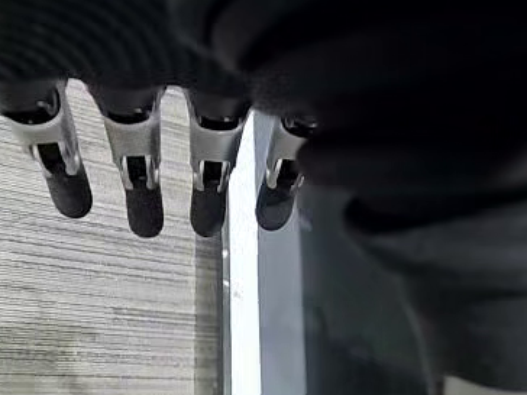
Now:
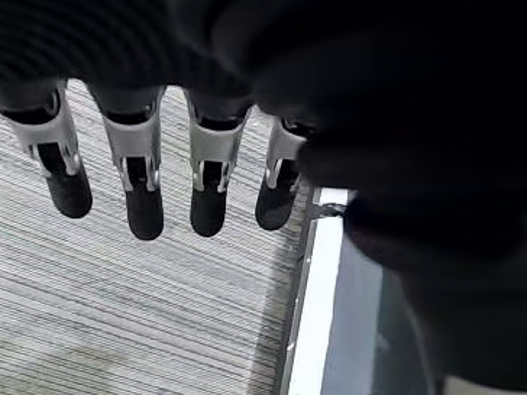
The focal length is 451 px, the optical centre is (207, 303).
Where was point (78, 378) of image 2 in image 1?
[35, 313]
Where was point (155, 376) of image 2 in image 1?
[107, 298]
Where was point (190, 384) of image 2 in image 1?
[141, 298]
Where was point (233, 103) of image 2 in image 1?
on the gripper
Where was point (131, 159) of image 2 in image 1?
on the gripper
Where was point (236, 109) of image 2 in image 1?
on the gripper
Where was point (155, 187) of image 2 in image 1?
on the gripper
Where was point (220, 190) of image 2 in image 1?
on the gripper
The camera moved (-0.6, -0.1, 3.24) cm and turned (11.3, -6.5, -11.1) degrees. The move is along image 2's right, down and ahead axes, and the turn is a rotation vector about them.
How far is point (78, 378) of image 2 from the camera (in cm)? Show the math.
In image 1: (35, 313)
Lens distortion: small
With the camera's turn undone = (35, 313) rotated by (-11.3, 6.5, 11.1) degrees = (82, 373)
Parallax in y = 373 − 378 = -5 px, too small to triangulate
Depth by eye ≈ 51.6 cm
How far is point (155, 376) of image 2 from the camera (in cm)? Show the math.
In image 1: (107, 298)
Lens distortion: small
With the camera's turn undone = (107, 298) rotated by (-11.3, 6.5, 11.1) degrees = (153, 372)
Parallax in y = 372 − 376 = -4 px, too small to triangulate
Depth by eye ≈ 54.2 cm
